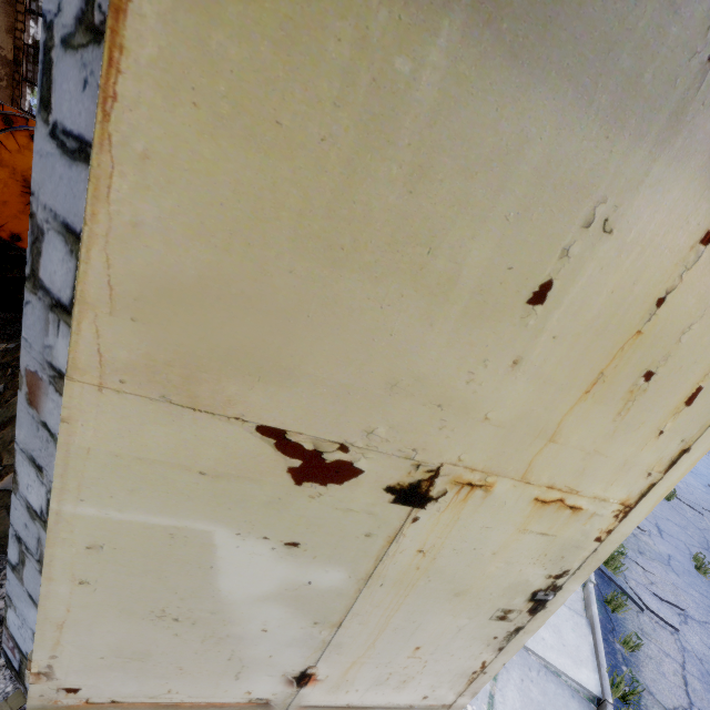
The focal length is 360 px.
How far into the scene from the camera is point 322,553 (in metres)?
1.65

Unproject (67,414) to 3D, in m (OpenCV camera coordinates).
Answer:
(-0.95, 0.20, 1.17)

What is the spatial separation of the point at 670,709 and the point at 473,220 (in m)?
5.81

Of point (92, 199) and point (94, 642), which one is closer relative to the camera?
point (92, 199)

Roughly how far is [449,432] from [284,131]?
1.19m

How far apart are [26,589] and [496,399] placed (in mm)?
2269

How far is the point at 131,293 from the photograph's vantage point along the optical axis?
3.41 feet

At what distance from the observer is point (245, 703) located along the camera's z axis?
2.12 metres

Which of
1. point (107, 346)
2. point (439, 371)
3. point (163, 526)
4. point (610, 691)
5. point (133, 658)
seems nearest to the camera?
point (107, 346)

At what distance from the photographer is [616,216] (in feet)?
3.81

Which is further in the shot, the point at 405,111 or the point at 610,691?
the point at 610,691

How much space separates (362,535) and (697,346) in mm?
1629

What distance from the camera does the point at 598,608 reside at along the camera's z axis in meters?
4.68

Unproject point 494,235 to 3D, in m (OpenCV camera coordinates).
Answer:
(0.44, -0.38, 1.13)

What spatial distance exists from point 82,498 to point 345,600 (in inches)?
51.8

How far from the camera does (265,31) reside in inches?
32.9

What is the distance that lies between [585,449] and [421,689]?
81.2 inches

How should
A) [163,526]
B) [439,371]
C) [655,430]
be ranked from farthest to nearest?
[655,430] → [163,526] → [439,371]

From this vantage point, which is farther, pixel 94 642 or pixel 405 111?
pixel 94 642

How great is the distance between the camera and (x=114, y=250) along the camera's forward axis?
0.98 meters

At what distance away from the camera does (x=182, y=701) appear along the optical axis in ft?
6.59

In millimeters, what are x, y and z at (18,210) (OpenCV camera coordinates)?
(-5239, -2253, 5523)

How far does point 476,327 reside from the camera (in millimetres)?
1261
